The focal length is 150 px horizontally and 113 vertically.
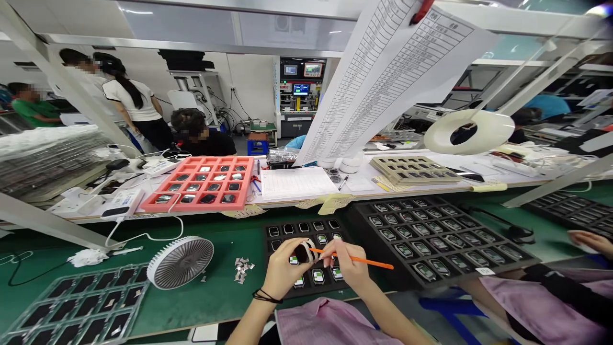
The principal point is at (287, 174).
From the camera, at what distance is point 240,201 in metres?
0.511

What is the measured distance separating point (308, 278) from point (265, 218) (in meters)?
0.323

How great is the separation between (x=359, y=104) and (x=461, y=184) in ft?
2.707

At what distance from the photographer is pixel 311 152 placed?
0.299m

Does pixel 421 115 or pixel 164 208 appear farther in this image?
pixel 421 115

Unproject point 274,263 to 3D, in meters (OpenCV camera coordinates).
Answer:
(-0.025, 0.227, 0.292)

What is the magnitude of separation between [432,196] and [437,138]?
559mm

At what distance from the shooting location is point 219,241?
648 mm

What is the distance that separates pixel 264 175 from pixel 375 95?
0.530 metres

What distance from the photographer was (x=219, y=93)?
270.8cm

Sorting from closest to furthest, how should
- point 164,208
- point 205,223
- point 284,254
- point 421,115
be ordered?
point 284,254
point 164,208
point 205,223
point 421,115

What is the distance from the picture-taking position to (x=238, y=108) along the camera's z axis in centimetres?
303.7

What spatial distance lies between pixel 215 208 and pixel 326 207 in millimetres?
420

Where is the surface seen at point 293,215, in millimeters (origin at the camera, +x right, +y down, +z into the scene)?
(30, 268, 738)

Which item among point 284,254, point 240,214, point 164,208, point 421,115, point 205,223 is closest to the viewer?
point 284,254

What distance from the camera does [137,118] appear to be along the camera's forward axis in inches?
65.02

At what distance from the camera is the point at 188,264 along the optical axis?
45.9cm

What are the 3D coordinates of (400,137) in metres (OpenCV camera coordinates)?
(1.020, -0.427, 1.372)

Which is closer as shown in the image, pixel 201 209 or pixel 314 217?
pixel 201 209

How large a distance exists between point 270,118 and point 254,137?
937 mm

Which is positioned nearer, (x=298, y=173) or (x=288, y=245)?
(x=288, y=245)

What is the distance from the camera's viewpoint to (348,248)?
0.262 meters

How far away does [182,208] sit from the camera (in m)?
0.490
